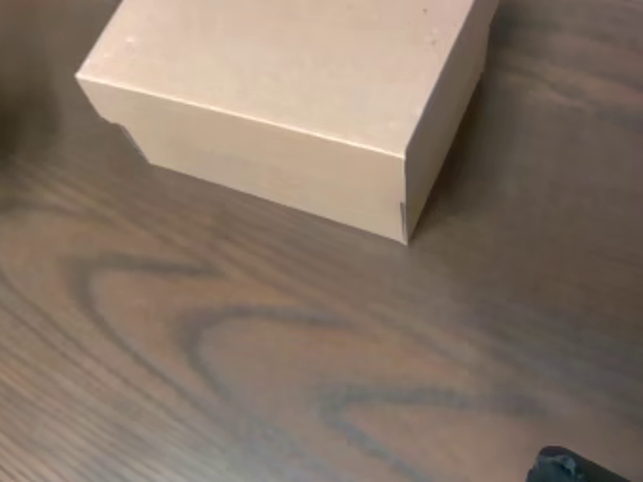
- Tell me the distance from the viewpoint to the spot at pixel column 234, row 207.
1) 822 mm
2) 201 mm
3) 406 mm
4) 99 mm
- 3)
- How much depth separates the spot at pixel column 293, row 52 from the spot at pixel column 513, row 131?
1) 80 mm
2) 32 mm
3) 51 mm
4) 126 mm
- 1)
- Tell which is farther away: the spot at pixel column 298, row 129 or the spot at pixel column 139, row 166.
1) the spot at pixel column 139, row 166
2) the spot at pixel column 298, row 129
- 1)
- What's the range from the camera to the spot at pixel column 562, row 234?
1) 366 mm
2) 208 mm
- 1)
